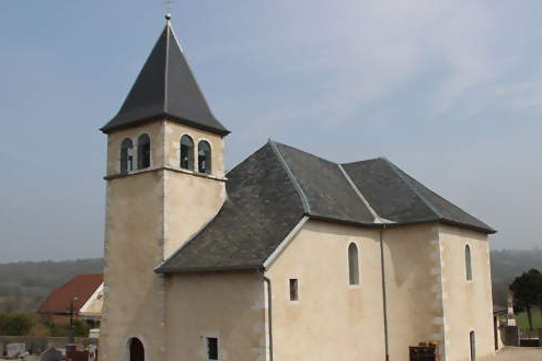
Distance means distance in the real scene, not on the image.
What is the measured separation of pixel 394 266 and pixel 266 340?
27.6ft

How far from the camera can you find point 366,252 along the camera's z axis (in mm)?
24751

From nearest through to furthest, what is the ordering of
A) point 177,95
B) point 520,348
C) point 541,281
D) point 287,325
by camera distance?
point 287,325
point 177,95
point 520,348
point 541,281

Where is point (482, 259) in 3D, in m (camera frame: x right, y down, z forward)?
(10.56, 3.96, 29.42)

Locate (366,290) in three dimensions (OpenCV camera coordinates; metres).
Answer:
(3.90, 4.51, 24.26)

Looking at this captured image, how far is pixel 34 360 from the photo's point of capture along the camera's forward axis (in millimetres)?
28439

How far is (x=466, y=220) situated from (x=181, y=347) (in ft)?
48.5

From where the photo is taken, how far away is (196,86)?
24.9 m

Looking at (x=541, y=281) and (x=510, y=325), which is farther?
(x=541, y=281)

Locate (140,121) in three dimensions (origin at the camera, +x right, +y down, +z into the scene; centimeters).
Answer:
(-494, -222, 2291)

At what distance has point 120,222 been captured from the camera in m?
23.0

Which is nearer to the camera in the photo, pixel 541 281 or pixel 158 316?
pixel 158 316

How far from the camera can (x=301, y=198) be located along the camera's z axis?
22121 mm

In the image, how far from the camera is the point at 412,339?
24284 millimetres

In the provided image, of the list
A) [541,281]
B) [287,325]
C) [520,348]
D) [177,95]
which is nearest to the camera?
[287,325]

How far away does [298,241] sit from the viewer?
21.0m

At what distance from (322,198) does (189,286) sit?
6.45m

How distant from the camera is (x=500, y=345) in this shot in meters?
31.8

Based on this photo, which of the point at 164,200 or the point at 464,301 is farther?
the point at 464,301

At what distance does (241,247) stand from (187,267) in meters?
1.95

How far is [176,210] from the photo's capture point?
2216 cm

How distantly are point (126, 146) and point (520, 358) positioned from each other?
2031 cm

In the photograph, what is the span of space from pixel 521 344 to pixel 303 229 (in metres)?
19.4
